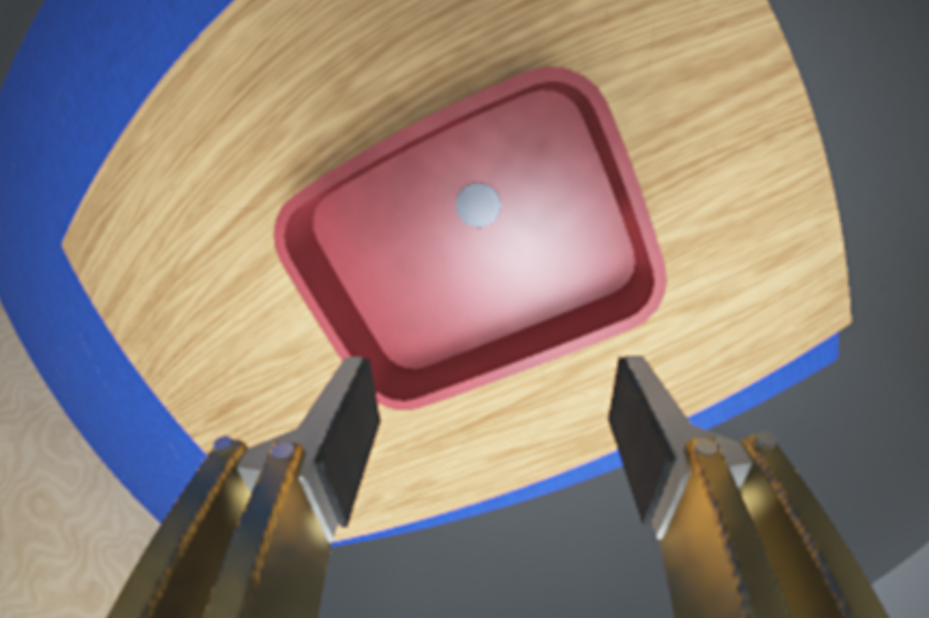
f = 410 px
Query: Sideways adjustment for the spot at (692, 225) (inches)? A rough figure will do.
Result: 5 inches right.
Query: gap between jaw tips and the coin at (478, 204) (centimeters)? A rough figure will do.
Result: ~13 centimeters.
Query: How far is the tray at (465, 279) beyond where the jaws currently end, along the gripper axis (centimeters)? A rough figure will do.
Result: ~12 centimeters.
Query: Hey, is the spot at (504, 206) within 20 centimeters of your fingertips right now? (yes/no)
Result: Yes.
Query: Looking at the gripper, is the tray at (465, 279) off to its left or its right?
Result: Left.
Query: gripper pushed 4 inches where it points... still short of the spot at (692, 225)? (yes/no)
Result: Yes.
